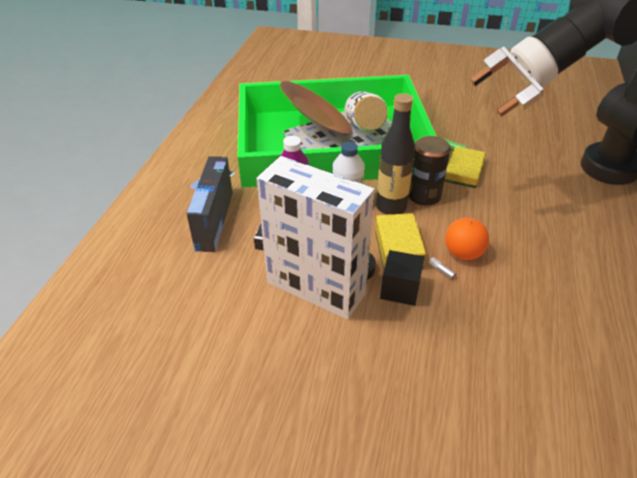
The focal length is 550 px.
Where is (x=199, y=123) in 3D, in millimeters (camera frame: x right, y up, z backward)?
(-283, 275, -1297)

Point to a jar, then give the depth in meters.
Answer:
[366, 111], 1.111 meters

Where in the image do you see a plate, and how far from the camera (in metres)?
[316, 107], 1.246 metres

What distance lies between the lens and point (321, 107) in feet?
4.147

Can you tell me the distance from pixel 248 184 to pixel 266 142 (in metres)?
0.161

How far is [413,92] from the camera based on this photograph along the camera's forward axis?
1246 millimetres

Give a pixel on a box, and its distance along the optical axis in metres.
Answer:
(210, 204), 0.937 metres

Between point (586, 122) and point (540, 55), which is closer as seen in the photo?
point (540, 55)

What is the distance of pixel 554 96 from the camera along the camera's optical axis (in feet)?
4.527

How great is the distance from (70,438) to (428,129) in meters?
0.844

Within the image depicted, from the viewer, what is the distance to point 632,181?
1.112m

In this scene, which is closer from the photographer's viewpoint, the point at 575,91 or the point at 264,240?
the point at 264,240

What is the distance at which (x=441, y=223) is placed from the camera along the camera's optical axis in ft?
3.389

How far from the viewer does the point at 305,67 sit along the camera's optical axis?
1505mm

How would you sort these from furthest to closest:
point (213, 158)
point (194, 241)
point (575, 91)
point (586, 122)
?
1. point (575, 91)
2. point (586, 122)
3. point (213, 158)
4. point (194, 241)

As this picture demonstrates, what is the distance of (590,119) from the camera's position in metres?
1.299

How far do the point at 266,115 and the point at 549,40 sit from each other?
674 mm

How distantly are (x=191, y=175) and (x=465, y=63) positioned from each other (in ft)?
2.753

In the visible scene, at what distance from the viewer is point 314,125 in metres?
1.253

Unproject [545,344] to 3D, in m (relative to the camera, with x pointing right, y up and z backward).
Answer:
(0.342, -0.158, -0.833)
